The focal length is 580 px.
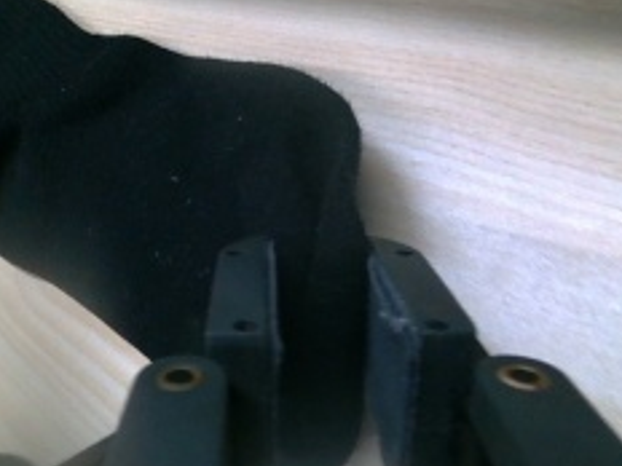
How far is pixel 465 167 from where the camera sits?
12.5 centimetres

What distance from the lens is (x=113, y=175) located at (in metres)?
0.163

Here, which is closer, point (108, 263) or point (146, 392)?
point (146, 392)

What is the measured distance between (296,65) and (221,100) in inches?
0.86

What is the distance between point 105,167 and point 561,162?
0.388ft

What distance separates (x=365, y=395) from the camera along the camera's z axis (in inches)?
3.69

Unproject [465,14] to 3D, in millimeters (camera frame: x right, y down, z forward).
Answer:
(35, -50, 138)

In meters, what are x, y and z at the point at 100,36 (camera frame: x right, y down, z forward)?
(-0.072, -0.067, 0.194)

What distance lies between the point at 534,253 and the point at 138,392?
0.080m

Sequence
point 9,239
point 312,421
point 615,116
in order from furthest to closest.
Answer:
point 9,239 > point 615,116 > point 312,421

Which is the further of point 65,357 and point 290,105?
point 65,357

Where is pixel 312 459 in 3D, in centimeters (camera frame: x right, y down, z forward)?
(0.0, 3.9, 9.8)

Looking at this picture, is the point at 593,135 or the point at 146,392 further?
the point at 593,135

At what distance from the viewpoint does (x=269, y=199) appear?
124mm

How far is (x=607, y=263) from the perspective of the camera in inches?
4.23

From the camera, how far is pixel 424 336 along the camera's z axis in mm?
70

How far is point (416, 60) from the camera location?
0.139 m

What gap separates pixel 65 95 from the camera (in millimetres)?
183

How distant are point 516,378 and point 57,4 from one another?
8.72 inches

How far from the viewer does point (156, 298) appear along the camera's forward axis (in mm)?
136

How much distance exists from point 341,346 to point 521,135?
0.061 meters

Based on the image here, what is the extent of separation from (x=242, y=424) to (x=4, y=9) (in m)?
0.220

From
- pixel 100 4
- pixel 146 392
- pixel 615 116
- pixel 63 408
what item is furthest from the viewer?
pixel 100 4
